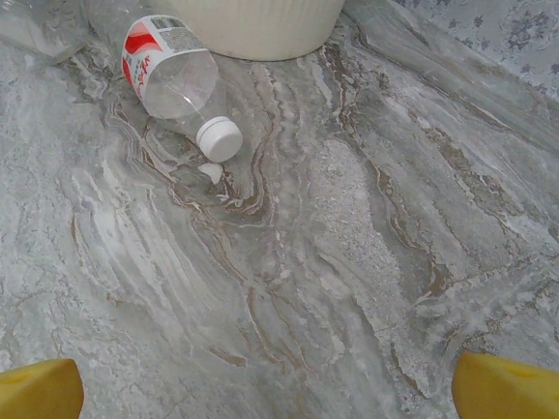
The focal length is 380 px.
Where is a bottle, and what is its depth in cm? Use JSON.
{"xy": [169, 68], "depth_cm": 27.8}
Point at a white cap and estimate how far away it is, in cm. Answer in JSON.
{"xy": [219, 137], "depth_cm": 26.9}
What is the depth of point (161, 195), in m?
0.287
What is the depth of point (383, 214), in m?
0.318
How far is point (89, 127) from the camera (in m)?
0.309
